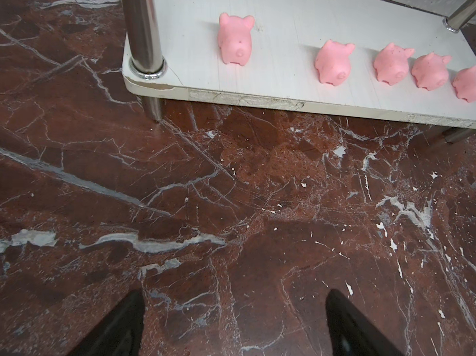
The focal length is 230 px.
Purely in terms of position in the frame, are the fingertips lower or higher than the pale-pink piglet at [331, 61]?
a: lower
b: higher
a
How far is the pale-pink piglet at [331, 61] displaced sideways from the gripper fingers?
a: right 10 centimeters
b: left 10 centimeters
a
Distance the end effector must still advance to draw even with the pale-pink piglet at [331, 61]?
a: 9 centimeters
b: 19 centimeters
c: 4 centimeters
b
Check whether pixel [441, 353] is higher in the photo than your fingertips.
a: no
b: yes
a
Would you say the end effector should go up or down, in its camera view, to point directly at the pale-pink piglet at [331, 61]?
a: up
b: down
a
